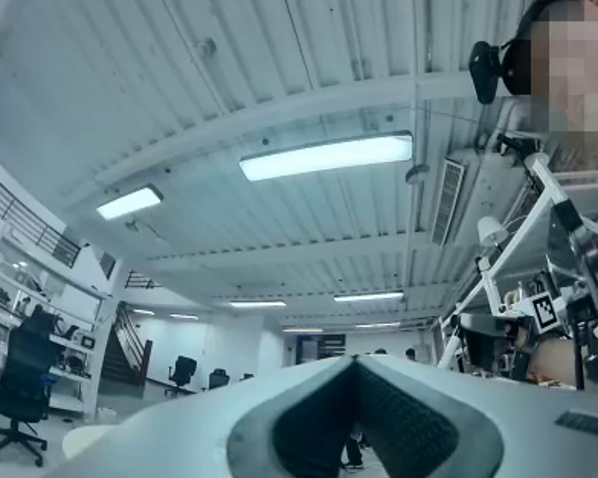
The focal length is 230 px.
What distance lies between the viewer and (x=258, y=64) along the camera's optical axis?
1.335 m

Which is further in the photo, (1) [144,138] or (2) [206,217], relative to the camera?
(2) [206,217]

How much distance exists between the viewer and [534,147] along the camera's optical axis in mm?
1027

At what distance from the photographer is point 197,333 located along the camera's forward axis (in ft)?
19.134

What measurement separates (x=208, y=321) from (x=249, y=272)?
273.6 cm

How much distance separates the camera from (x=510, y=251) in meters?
0.978

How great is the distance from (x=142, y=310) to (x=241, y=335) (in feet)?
11.072

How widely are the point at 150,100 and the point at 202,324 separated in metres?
5.610

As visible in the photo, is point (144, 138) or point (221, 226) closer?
point (144, 138)

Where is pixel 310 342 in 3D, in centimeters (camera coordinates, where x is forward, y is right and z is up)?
(551.3, 22.4, -260.3)

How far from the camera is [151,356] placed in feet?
19.457

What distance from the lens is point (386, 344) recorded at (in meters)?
4.936

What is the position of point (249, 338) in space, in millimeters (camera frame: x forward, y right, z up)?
(5409, -1253, -2383)

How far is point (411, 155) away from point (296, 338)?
5.398 m

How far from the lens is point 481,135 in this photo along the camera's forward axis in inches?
55.29

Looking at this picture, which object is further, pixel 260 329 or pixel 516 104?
pixel 260 329

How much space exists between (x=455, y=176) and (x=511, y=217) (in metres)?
0.820

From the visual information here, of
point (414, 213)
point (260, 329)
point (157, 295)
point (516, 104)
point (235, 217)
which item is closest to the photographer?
point (516, 104)

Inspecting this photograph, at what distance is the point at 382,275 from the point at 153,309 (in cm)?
627.4

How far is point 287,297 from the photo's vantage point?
502.1 cm

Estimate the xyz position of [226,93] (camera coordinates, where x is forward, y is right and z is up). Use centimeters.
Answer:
(153.8, -56.2, 104.5)

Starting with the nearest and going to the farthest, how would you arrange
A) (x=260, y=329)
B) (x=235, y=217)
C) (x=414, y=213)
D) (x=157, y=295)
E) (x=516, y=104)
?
(x=516, y=104) → (x=414, y=213) → (x=235, y=217) → (x=260, y=329) → (x=157, y=295)

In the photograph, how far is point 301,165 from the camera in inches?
60.76
